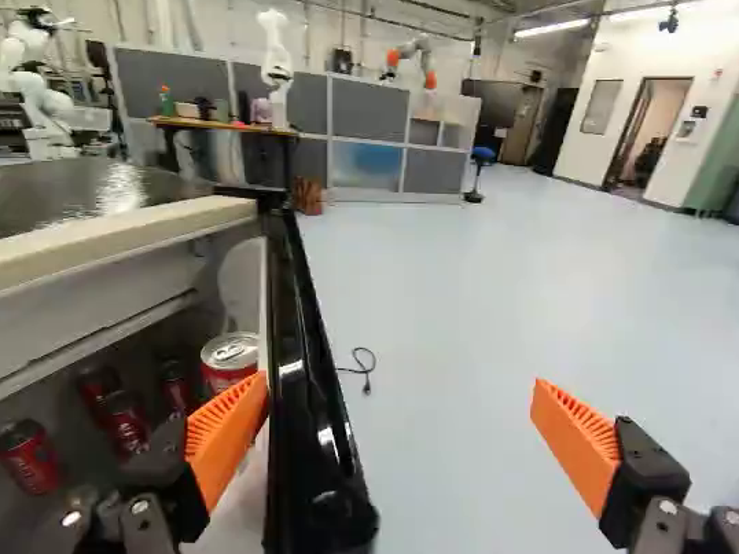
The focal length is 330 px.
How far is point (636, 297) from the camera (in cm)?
231.7
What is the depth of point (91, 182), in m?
0.421
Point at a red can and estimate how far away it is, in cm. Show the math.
Location: (125, 426)
Edges: (106, 430), (142, 416)
Size in the image = sqrt((142 - 106)^2 + (430 - 416)^2) = 39 px
True size: about 5.8 cm
Distance from the camera = focal length * true size / size in the image = 330 * 5.8 / 39 = 49.1 cm
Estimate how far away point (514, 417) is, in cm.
121.7
